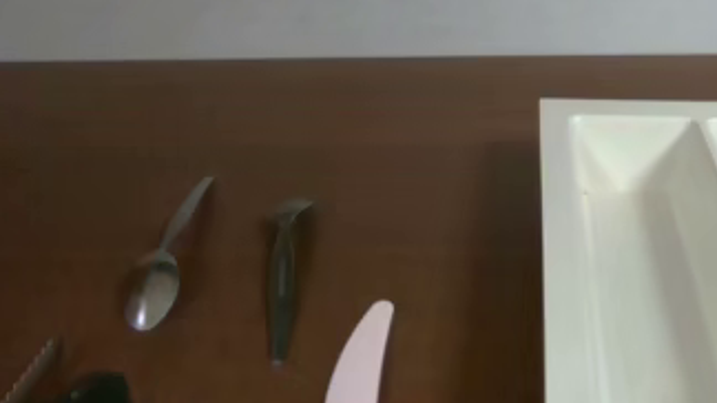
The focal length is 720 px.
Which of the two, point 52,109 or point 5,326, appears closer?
point 5,326

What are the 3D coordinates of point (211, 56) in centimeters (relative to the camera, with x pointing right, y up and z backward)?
(-12.4, 12.6, -64.3)

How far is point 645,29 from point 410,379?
393 mm

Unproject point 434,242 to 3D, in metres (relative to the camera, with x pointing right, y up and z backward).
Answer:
(0.043, -0.022, -0.397)

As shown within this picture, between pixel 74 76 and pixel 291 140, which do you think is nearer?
pixel 291 140

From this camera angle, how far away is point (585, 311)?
0.267 meters

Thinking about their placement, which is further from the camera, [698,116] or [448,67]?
[448,67]

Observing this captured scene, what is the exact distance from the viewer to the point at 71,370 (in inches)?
13.93

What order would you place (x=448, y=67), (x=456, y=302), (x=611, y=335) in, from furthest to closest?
(x=448, y=67) → (x=456, y=302) → (x=611, y=335)

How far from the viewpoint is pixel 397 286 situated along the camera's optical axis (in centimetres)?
37.2

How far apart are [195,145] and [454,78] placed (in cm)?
20.2

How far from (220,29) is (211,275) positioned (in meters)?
0.298

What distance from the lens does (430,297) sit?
14.26 inches

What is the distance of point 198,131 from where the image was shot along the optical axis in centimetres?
53.8

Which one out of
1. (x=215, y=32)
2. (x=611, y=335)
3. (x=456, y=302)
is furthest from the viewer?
(x=215, y=32)

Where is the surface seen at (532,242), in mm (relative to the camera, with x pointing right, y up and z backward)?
(95, -22, -387)

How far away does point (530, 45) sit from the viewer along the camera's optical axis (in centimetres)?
59.0

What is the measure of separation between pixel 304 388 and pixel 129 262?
0.142m

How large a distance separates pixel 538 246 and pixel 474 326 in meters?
0.069

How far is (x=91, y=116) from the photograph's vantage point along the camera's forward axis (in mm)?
575

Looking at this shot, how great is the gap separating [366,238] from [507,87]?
209 mm

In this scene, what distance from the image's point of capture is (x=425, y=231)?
0.408 m

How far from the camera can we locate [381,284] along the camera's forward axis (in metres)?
0.375
